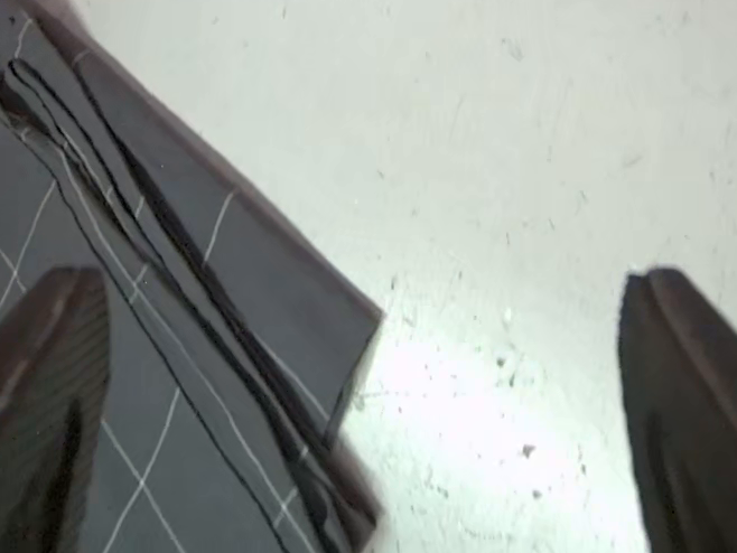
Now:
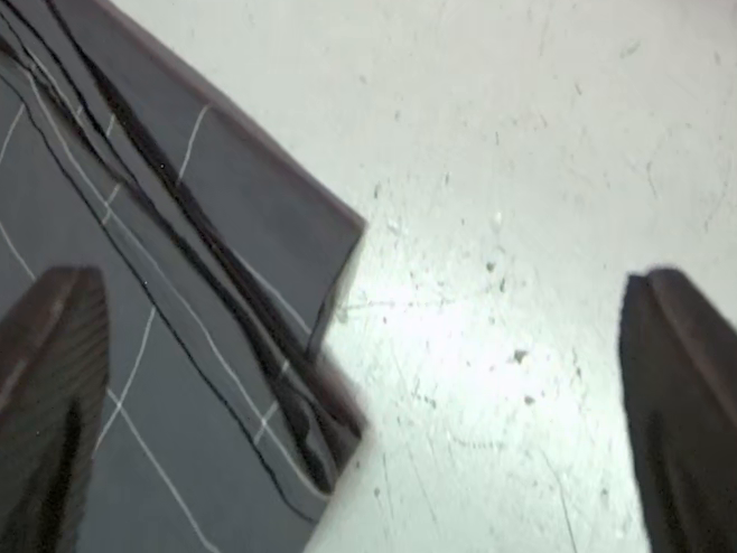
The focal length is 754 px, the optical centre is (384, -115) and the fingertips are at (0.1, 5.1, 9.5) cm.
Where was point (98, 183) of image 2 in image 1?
[125, 261]
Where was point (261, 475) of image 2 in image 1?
out of view
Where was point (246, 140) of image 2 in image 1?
[270, 227]
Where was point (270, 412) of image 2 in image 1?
[290, 497]
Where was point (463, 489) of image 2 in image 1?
out of view
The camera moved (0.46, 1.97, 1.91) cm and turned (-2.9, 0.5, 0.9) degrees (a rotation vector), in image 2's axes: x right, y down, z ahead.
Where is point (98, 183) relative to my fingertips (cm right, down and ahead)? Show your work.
In image 1: (125, 261)
Lens distortion: small, but non-square pixels can throw off triangulation
Depth by eye: about 26.3 cm
Right of the camera: about -10.0 cm
Down from the camera: about 9.7 cm
Offset = (right, down, depth) - fingertips = (-10.0, 9.7, 26.3) - (0.1, 5.1, 9.5) = (-10.1, 4.6, 16.8) cm
Between the fingers? no
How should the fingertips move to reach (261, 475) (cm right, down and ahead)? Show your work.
In image 1: out of view, so can't triangulate
Depth by eye: about 21.2 cm
Right of the camera: about -3.4 cm
Down from the camera: about 15.5 cm
Offset = (right, down, depth) - fingertips = (-3.4, 15.5, 21.2) - (0.1, 5.1, 9.5) = (-3.5, 10.4, 11.7) cm
Between the fingers? no
